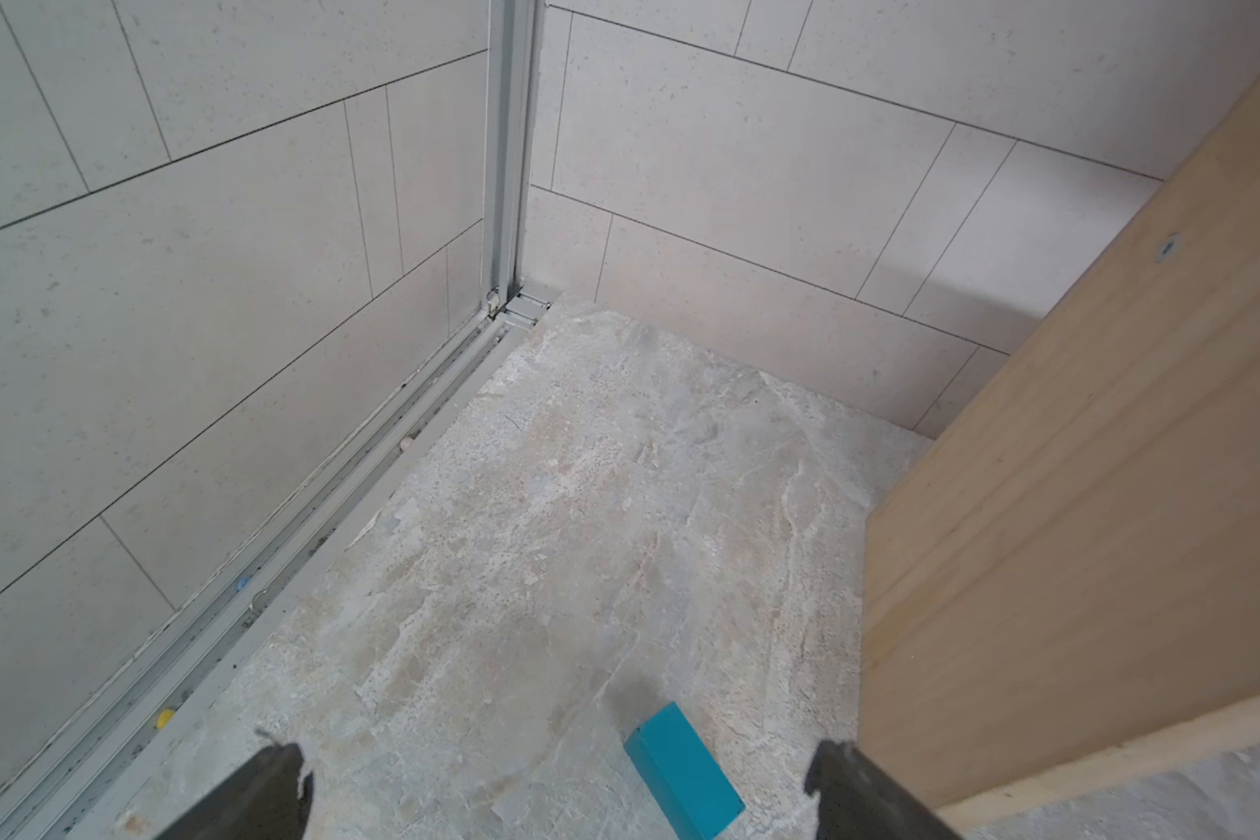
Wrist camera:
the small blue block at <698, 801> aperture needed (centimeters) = 3
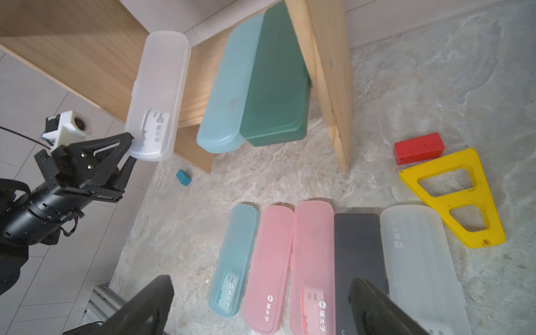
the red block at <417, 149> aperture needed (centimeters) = 4
